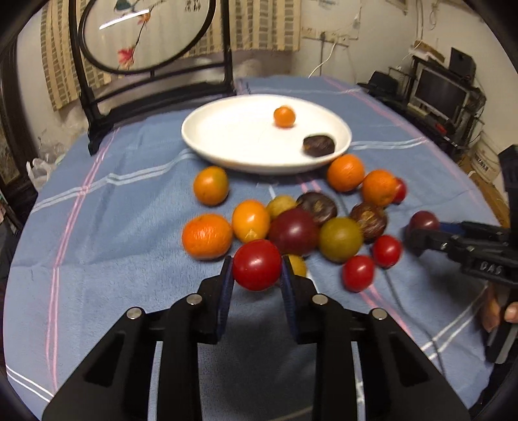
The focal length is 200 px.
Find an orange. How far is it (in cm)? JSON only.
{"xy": [206, 235], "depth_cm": 14.7}
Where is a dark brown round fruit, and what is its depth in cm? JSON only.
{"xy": [317, 203], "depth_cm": 18.3}
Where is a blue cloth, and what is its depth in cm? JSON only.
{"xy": [99, 250], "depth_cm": 16.4}
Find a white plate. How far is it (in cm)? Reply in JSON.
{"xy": [234, 132], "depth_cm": 29.9}
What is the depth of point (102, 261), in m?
0.16
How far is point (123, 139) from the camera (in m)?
0.32
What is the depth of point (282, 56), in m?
0.87
